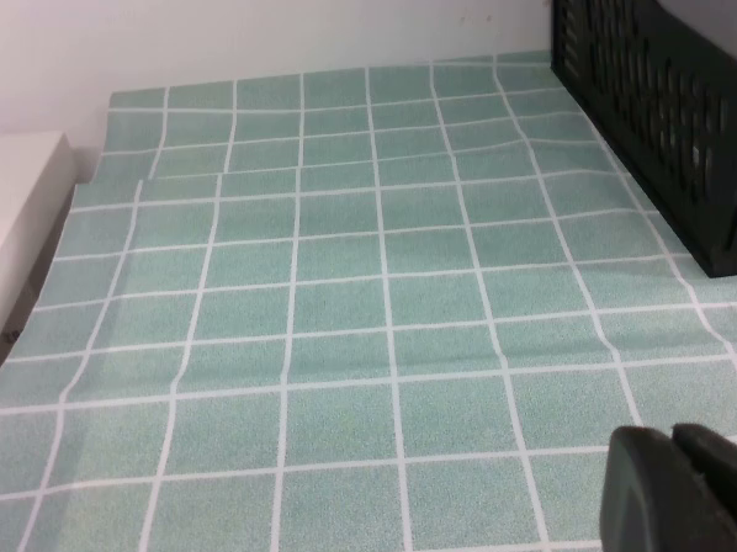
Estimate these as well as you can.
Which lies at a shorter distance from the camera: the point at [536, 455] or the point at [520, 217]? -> point at [536, 455]
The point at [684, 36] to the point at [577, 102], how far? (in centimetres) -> 16.4
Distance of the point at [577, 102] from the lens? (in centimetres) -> 53.0
